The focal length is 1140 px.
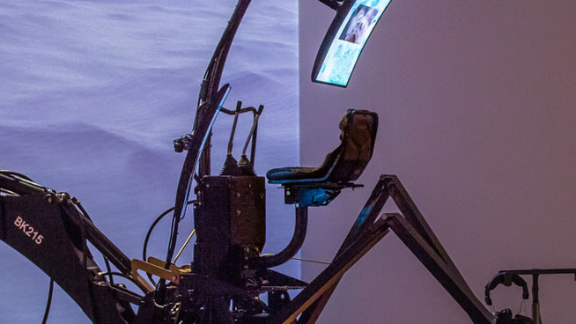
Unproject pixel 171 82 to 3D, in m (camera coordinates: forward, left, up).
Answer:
(9.51, 0.94, 0.65)

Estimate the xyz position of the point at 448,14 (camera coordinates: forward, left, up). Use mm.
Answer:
(8852, -1250, 1151)

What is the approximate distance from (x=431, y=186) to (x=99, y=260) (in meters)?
2.96

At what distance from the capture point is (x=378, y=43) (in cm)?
944

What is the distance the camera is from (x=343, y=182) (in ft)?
14.3

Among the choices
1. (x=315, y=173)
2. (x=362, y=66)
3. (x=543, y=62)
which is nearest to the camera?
(x=315, y=173)

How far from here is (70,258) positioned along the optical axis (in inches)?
192

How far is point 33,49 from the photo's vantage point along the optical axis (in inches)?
344

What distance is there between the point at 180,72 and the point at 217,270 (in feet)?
17.1

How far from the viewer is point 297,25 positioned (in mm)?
10286

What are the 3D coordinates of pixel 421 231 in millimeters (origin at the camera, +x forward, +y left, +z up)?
(4483, -526, -273)

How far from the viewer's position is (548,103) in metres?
8.09

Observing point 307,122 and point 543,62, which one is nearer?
point 543,62

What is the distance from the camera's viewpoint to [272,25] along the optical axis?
10.1 m

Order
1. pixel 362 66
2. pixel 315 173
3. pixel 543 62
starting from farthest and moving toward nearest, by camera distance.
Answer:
pixel 362 66, pixel 543 62, pixel 315 173

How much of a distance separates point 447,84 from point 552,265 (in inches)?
68.0

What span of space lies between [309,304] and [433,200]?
4.56 metres

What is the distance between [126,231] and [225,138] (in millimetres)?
1379

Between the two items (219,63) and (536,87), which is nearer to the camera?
(219,63)

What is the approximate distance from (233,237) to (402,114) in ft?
15.9

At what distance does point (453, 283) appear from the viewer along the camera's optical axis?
419 centimetres

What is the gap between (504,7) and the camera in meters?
8.43
